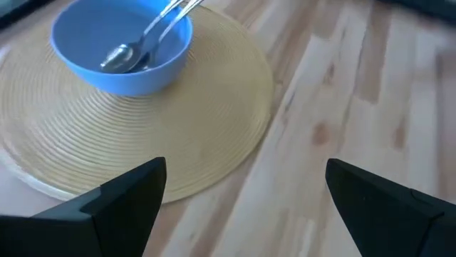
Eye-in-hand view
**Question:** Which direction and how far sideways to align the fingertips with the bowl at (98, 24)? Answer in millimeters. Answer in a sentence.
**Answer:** For the fingers to line up with the bowl, the hand should shift 179 mm left.

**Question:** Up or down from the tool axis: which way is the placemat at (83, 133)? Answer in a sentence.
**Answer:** To aim directly at the placemat at (83, 133), the end effector must shift, in its own frame, down.

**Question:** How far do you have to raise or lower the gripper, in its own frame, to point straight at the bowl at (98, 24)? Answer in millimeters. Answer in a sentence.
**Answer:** In the gripper's frame, the vertical correction needed to align with the bowl at (98, 24) is 84 mm up.

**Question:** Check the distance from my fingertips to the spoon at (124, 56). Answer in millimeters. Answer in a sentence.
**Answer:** The Euclidean distance from the gripper fingertips to the spoon at (124, 56) is 262 mm.

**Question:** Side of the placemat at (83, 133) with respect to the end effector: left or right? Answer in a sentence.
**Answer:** The side of the gripper that the placemat is on is the left.

